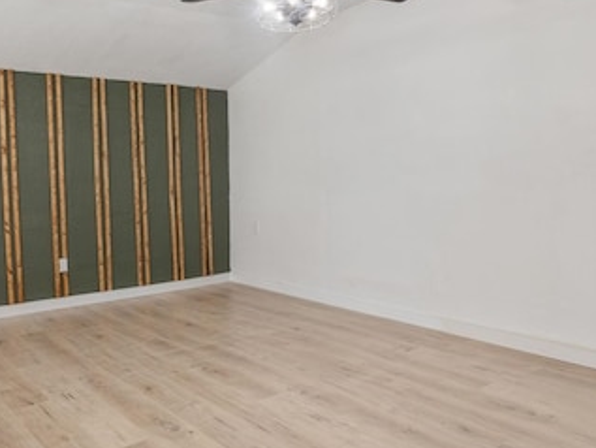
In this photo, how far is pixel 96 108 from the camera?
16.3 feet

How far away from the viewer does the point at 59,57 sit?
14.5ft

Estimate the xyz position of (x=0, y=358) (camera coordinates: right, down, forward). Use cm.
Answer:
(-202, 91, 345)

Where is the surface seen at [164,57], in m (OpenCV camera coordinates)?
(-1.28, -1.58, 4.91)

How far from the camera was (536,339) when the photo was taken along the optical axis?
12.1 ft

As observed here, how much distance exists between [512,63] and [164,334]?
10.2 ft

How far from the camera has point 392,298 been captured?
4542 mm

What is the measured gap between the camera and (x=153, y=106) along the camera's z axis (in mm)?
5414

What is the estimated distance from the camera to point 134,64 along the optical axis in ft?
16.1

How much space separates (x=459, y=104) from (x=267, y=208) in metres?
2.34

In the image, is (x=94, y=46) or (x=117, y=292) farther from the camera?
(x=117, y=292)

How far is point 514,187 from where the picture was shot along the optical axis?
3.78 meters

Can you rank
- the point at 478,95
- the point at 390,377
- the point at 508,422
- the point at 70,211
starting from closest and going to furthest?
the point at 508,422 → the point at 390,377 → the point at 478,95 → the point at 70,211

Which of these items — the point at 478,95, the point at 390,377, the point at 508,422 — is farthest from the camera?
the point at 478,95

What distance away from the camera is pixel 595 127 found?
339cm

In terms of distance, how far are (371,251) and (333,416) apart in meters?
2.14

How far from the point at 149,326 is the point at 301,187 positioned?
1.98m

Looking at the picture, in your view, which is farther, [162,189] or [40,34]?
[162,189]

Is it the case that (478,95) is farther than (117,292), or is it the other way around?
(117,292)

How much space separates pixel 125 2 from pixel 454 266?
10.4ft

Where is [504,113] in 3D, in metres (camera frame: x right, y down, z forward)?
(1.35, -0.74, 3.78)

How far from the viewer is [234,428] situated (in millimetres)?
2565

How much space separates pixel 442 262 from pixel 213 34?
2.78 meters
